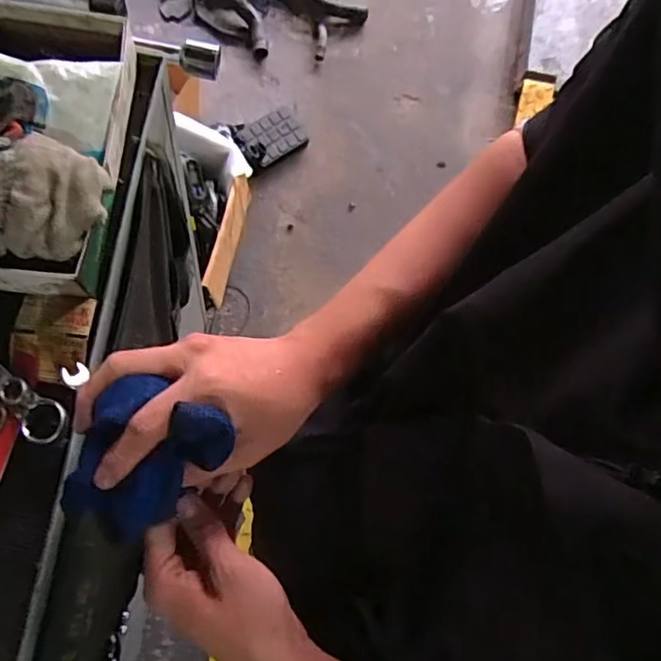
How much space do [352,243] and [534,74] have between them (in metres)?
0.667

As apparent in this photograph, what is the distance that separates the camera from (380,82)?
5.617 ft

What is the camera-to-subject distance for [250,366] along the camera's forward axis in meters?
0.336

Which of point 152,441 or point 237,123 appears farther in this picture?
point 237,123

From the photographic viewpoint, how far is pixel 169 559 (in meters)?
0.327

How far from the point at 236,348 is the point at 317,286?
1204 mm

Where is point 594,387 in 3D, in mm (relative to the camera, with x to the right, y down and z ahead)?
(90, 20, 207)

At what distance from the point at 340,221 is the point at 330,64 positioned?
1.555ft

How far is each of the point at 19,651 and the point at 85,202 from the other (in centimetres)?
32.8

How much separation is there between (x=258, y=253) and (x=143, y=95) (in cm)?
103.2

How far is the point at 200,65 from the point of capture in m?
0.541

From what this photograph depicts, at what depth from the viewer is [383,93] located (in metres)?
1.704

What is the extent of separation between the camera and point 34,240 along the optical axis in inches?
15.49

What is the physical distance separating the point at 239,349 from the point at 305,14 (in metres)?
1.683

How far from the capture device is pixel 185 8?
5.700 ft

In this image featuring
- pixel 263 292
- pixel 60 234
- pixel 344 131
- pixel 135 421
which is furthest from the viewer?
pixel 344 131

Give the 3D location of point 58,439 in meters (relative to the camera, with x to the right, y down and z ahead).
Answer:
(-0.203, 0.082, 0.411)

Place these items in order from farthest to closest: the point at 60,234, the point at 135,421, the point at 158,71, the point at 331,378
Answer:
the point at 158,71 → the point at 60,234 → the point at 331,378 → the point at 135,421

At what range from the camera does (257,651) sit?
1.015ft

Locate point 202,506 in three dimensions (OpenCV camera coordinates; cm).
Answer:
(-8.0, 11.0, 34.6)

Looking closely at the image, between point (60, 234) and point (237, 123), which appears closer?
point (60, 234)

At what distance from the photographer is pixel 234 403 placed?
31.9 centimetres

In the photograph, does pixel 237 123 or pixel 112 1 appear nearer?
pixel 112 1
